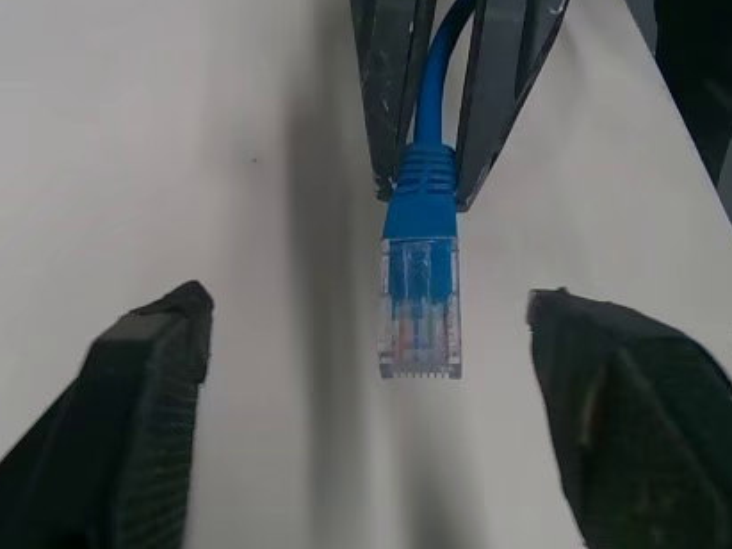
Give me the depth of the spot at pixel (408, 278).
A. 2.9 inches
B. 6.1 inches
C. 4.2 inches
C.
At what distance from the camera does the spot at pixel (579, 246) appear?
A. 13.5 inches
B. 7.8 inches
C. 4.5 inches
B.
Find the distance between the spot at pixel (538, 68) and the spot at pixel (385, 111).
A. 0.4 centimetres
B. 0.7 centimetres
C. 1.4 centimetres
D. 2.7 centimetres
D.
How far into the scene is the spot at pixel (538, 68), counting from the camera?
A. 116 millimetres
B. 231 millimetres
A.
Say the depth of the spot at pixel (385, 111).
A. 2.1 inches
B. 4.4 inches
B.
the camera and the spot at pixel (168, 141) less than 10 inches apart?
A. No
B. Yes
B.
